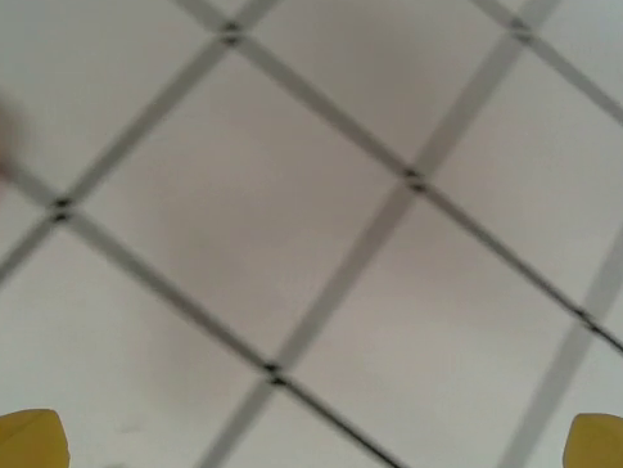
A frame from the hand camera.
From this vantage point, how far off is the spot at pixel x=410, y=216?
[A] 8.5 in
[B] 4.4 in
A
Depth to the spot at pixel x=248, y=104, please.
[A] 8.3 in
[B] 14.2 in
A
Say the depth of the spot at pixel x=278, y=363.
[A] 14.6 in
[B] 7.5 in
B
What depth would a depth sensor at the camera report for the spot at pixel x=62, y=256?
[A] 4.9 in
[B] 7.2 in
B
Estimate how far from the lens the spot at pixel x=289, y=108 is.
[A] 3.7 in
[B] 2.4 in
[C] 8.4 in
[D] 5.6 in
C
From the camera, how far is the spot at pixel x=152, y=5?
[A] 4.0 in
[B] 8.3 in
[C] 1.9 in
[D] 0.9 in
B
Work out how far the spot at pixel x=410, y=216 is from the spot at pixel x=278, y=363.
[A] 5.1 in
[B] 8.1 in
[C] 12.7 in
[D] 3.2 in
D
